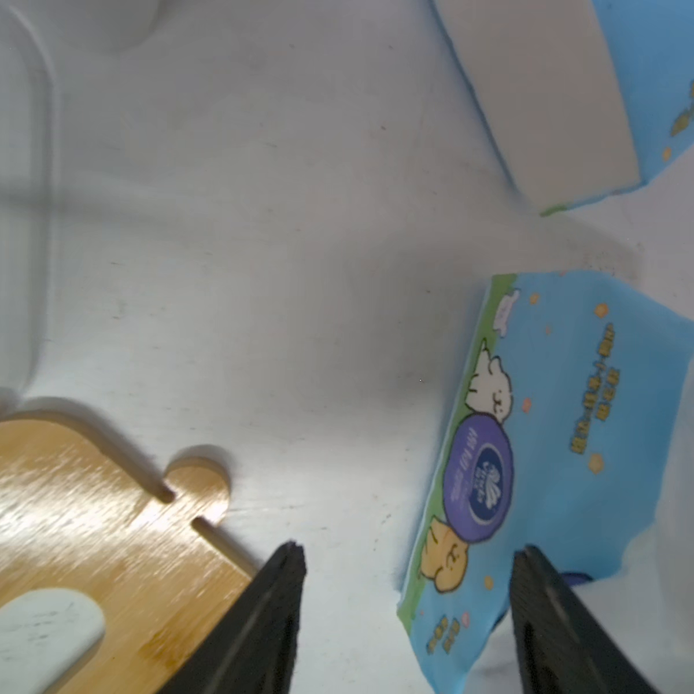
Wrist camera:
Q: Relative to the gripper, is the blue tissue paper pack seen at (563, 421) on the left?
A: no
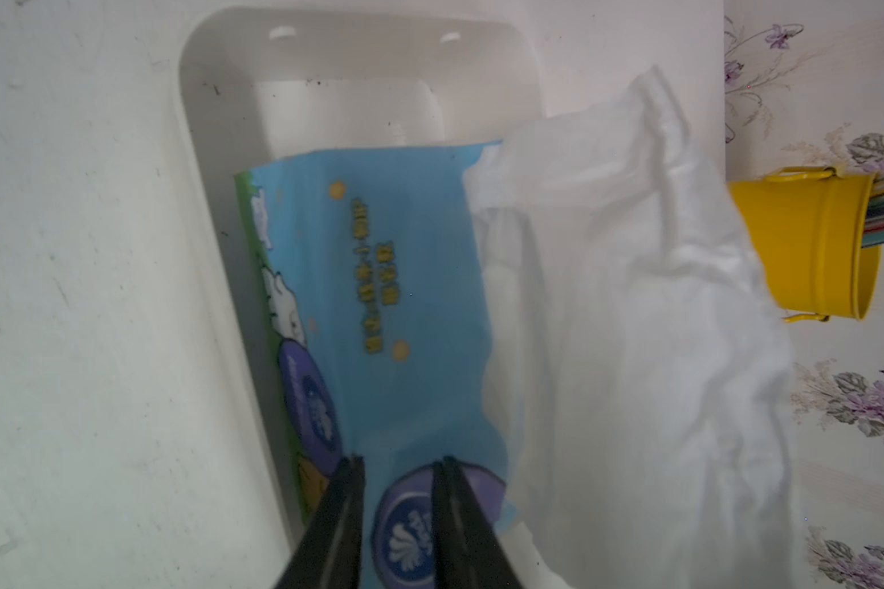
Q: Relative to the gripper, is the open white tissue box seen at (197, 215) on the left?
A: yes
